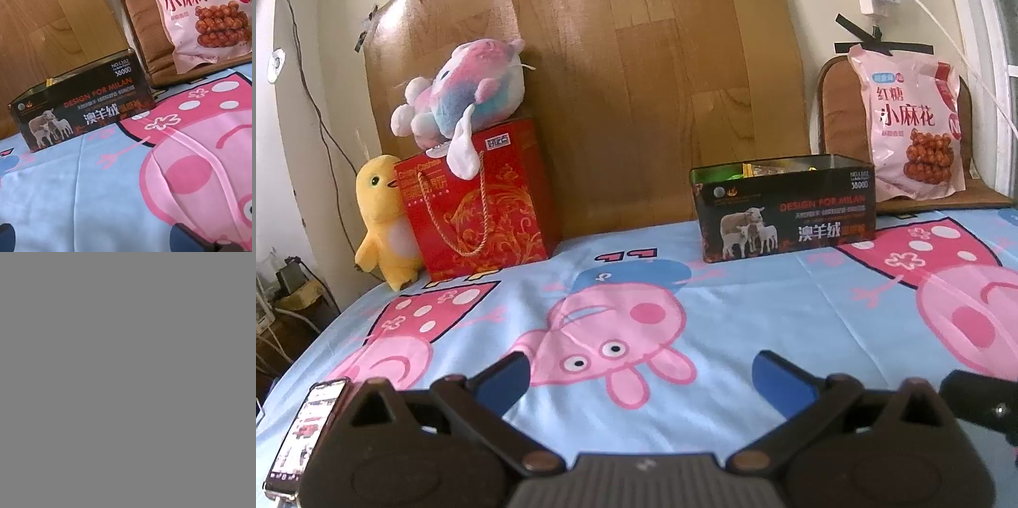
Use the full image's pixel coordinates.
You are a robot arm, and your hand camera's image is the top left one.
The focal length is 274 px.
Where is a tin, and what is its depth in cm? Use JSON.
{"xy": [80, 110], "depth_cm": 37.6}
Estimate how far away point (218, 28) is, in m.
0.39
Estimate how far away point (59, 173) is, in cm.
31.3
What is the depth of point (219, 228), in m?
0.16
